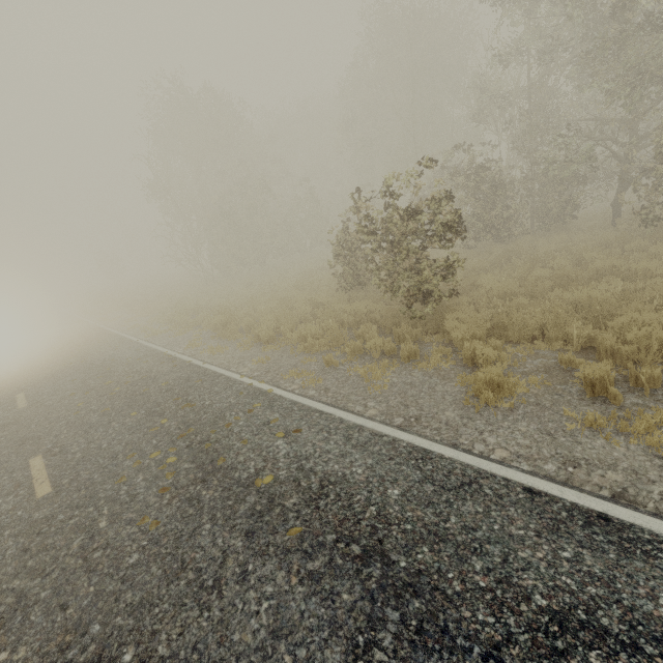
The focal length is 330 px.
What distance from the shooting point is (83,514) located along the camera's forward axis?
13.8ft

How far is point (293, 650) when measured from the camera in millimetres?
2432

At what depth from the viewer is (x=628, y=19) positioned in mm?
9625

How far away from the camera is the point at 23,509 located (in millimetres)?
4547

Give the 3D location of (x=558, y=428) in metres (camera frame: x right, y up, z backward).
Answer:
(2.96, -1.26, -4.32)

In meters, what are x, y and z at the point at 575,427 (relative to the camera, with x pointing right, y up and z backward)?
(3.15, -1.24, -4.28)

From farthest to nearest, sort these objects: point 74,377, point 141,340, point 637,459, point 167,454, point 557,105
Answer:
point 557,105, point 141,340, point 74,377, point 167,454, point 637,459

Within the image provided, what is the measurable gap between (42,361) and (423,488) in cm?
1465

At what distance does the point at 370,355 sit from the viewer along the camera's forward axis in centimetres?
759

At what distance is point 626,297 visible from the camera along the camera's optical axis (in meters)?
7.18

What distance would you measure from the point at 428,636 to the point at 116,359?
1133 centimetres

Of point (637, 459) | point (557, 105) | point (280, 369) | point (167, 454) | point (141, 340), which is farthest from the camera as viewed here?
point (557, 105)

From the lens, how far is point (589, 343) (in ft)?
21.0

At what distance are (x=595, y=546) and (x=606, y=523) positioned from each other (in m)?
0.31

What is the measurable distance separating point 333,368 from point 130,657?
534 centimetres

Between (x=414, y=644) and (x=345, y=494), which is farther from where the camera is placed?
(x=345, y=494)

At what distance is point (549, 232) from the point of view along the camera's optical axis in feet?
52.4

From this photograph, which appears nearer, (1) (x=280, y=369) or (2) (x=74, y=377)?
(1) (x=280, y=369)

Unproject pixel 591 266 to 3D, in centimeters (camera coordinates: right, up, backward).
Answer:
(725, 181, -927)

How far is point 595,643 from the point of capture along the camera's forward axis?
2.17 metres

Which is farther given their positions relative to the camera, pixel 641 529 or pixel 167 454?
pixel 167 454

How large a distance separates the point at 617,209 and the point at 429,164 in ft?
44.4

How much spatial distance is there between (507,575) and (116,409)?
737cm
